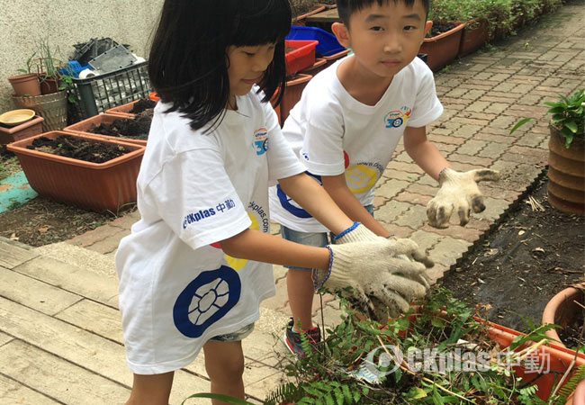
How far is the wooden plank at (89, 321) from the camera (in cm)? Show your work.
Opposite edges: (56, 314), (123, 340)
Real size ≈ 32.8 cm
Size in pixels = √((123 − 56)² + (340 − 314)²) = 72 px
Focal length ≈ 560 px
Distance from the camera = focal length × real size ÷ size in pixels = 560 × 32.8 ÷ 72 = 255.1 cm
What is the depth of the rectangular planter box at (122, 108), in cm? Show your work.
Opposite edges: (104, 111), (139, 100)
Real size ≈ 29.4 cm
Size in pixels = √((139 − 104)² + (111 − 100)²) = 37 px
Distance from the camera = focal length × real size ÷ size in pixels = 560 × 29.4 ÷ 37 = 445.0 cm
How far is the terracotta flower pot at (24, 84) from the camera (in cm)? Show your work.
Opposite edges: (9, 82), (39, 82)
Real size ≈ 25.5 cm
Size in pixels = 39 − 9 = 30 px
Distance from the camera = focal length × real size ÷ size in pixels = 560 × 25.5 ÷ 30 = 476.0 cm
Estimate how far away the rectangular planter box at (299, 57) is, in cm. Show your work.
Opposite edges: (293, 39), (293, 74)
Real size ≈ 28.7 cm
Size in pixels = 74 − 39 = 35 px
Distance from the camera = focal length × real size ÷ size in pixels = 560 × 28.7 ÷ 35 = 459.2 cm
